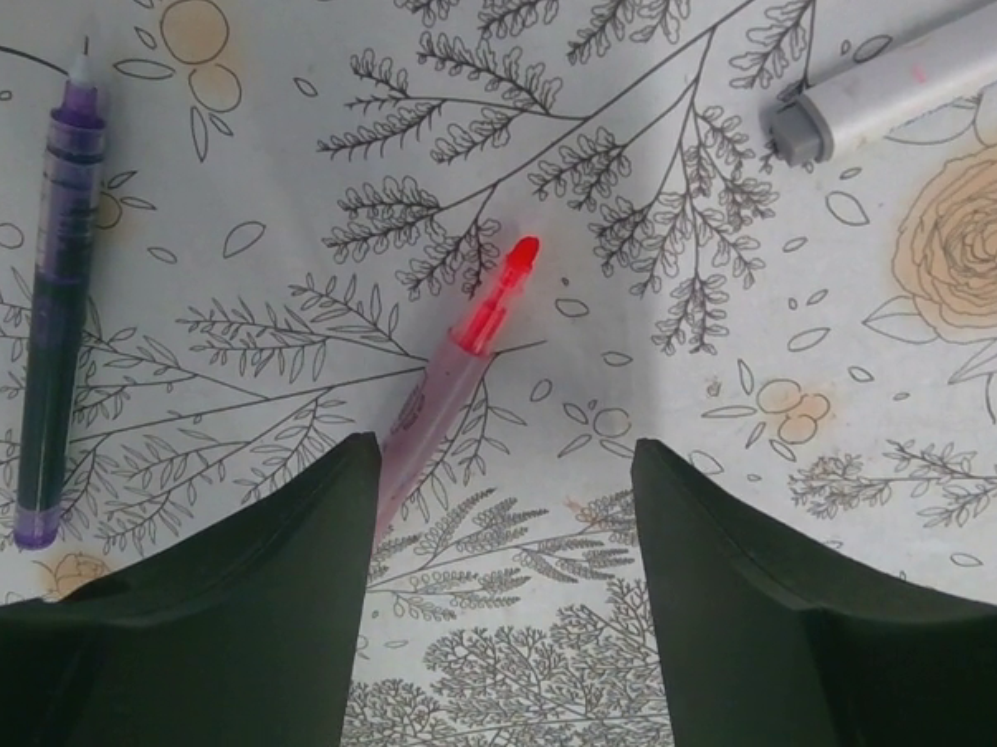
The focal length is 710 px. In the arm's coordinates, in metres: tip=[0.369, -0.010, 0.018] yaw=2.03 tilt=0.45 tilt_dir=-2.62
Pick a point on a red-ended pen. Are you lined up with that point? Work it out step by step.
Red-ended pen: at (440, 395)
Where the gripper would land: (511, 418)
Offset right in the picture ~ -0.014 m
Offset up in the picture ~ 0.010 m
Picture right, in the arm's axes = (cos(yaw), sin(yaw)) = (cos(2.03), sin(2.03)) = (-0.443, 0.896)
Picture up, in the arm's axes = (-sin(yaw), cos(yaw)) = (-0.896, -0.443)
Move = offset right * picture right + offset up * picture up = -0.014 * (-0.443, 0.896) + 0.010 * (-0.896, -0.443) = (-0.003, -0.017) m
Goal = tip + move = (0.369, -0.010) + (-0.003, -0.017) = (0.366, -0.027) m
Length of the move = sqrt((-0.003)**2 + (-0.017)**2) = 0.017 m
Lined up (within 0.02 m)? 0.017 < 0.02, so yes
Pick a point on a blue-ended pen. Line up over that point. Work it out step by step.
Blue-ended pen: at (75, 119)
Where the gripper would land: (511, 418)
Offset right in the picture ~ -0.079 m
Offset up in the picture ~ 0.065 m
Picture right, in the arm's axes = (cos(yaw), sin(yaw)) = (cos(2.03), sin(2.03)) = (-0.443, 0.896)
Picture up, in the arm's axes = (-sin(yaw), cos(yaw)) = (-0.896, -0.443)
Move = offset right * picture right + offset up * picture up = -0.079 * (-0.443, 0.896) + 0.065 * (-0.896, -0.443) = (-0.023, -0.100) m
Goal = tip + move = (0.369, -0.010) + (-0.023, -0.100) = (0.346, -0.110) m
Length of the move = sqrt((-0.023)**2 + (-0.100)**2) = 0.103 m
Lined up before moving (within 0.02 m)? 0.103 >= 0.02, so no
